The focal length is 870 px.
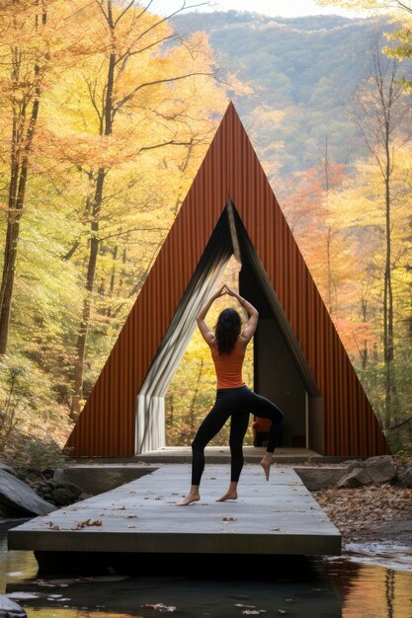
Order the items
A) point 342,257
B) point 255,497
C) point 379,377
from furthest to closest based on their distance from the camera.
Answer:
point 342,257 > point 379,377 > point 255,497

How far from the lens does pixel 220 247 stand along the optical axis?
14.0 metres

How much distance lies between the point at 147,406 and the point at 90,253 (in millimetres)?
7728

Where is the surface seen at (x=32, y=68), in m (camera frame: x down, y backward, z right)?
(-4.54, -16.47, -3.28)

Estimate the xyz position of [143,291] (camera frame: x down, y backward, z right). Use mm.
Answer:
(-251, -12648, -902)

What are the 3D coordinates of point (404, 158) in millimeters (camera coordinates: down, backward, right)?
(-3890, -22531, 5128)

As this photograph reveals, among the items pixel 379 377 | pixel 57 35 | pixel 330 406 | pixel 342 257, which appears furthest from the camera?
pixel 342 257

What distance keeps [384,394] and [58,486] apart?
9.90m

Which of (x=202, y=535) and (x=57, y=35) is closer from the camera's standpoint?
(x=202, y=535)

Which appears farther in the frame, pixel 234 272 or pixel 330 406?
pixel 234 272

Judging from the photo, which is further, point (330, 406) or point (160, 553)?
point (330, 406)

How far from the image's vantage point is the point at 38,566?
582cm

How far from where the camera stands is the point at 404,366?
679 inches

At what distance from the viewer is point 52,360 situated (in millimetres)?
21469

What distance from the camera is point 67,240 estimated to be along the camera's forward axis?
744 inches

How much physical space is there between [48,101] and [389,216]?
9.35 metres

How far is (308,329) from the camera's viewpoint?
40.7 ft

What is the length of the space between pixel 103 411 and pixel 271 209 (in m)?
3.80

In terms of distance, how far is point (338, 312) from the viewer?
28844 mm

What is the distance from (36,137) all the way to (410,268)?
1141cm

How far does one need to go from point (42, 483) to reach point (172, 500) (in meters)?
4.95

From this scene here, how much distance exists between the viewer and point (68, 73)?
58.6 ft

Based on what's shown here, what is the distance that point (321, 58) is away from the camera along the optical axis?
4906 cm
